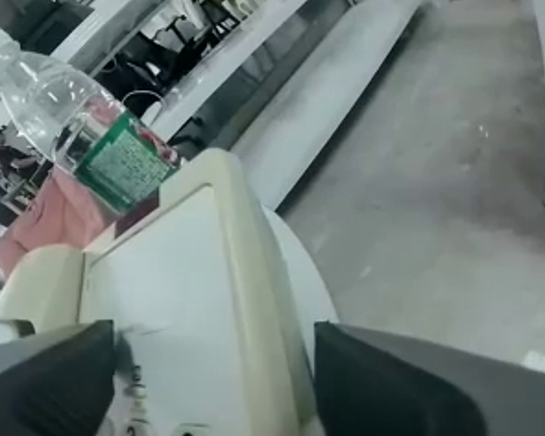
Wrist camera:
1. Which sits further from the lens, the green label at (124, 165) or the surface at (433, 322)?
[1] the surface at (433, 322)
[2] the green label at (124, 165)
[1] the surface at (433, 322)
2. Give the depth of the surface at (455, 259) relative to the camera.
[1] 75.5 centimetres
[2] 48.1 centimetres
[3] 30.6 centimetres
[1] 75.5 centimetres
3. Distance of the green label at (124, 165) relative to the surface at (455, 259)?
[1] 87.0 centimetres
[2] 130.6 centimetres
[1] 87.0 centimetres
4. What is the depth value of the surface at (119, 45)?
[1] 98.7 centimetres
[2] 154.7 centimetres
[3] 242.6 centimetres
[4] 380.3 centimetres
[1] 98.7 centimetres
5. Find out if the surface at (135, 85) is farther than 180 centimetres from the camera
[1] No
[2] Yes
[1] No
